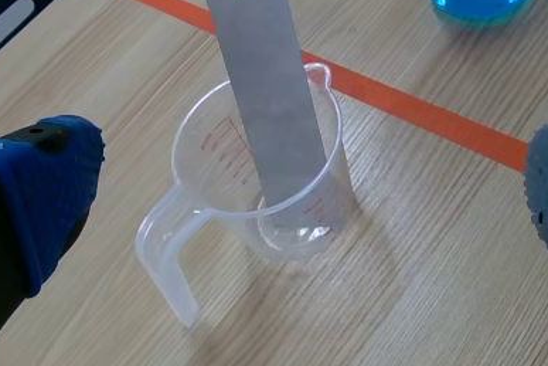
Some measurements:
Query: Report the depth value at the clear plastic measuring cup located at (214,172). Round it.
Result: about 13 in
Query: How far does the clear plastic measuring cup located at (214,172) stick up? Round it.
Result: about 3 in
